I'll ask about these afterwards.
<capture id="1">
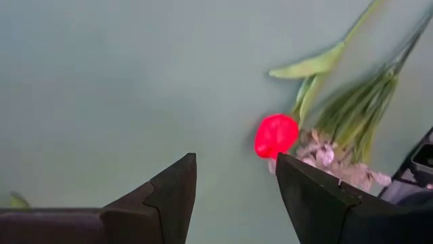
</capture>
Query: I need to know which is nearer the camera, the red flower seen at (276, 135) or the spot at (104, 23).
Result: spot at (104, 23)
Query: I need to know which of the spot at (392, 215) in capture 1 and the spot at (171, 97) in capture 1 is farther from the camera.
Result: spot at (171, 97) in capture 1
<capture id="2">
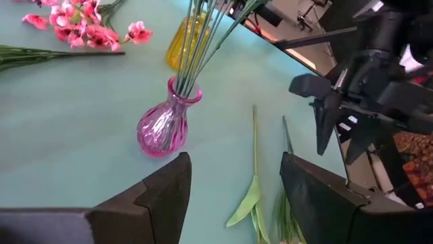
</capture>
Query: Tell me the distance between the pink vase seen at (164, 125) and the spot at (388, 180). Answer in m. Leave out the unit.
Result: 2.719
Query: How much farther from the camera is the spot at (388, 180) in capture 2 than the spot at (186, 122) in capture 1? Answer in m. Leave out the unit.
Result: 2.020
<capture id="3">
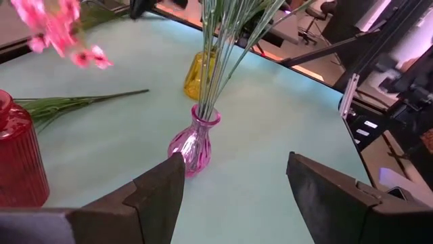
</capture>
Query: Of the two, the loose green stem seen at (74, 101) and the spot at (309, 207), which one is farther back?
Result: loose green stem seen at (74, 101)
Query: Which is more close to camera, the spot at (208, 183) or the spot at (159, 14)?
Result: spot at (208, 183)
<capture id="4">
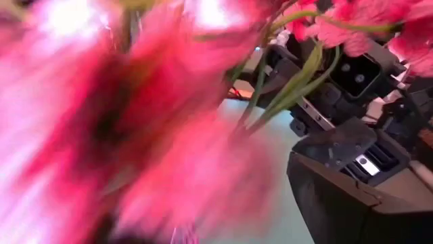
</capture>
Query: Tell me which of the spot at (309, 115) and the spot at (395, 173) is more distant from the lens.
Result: spot at (309, 115)
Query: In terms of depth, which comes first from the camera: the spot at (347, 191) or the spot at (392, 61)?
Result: spot at (347, 191)
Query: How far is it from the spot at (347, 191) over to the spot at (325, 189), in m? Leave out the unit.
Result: 0.009
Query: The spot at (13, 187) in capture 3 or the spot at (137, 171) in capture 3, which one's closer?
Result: spot at (13, 187) in capture 3
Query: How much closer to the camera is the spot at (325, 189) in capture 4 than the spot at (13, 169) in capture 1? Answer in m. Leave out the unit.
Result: 0.067
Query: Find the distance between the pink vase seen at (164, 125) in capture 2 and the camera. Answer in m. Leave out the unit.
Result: 0.238
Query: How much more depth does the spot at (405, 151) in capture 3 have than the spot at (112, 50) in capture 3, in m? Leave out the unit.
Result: 1.996
